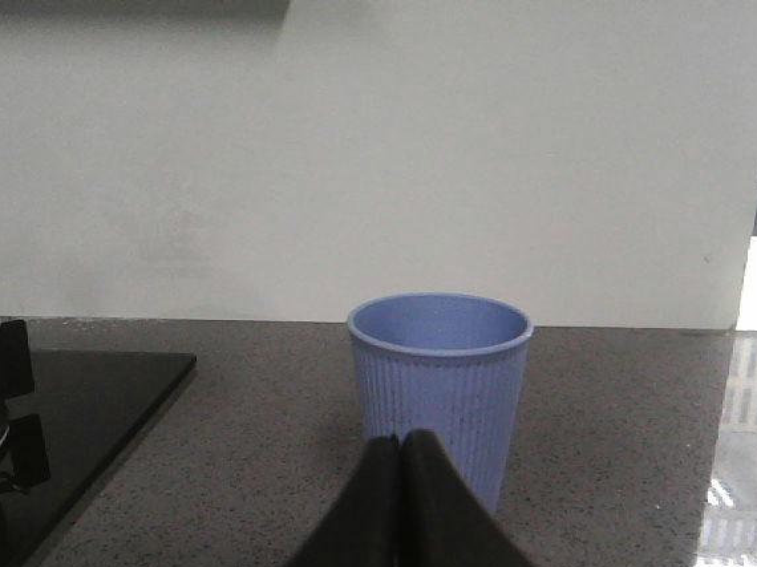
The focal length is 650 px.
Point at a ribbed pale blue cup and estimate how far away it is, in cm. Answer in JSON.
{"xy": [438, 355], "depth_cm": 25.2}
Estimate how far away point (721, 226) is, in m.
0.57
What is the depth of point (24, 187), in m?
0.57
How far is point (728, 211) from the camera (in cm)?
56.4
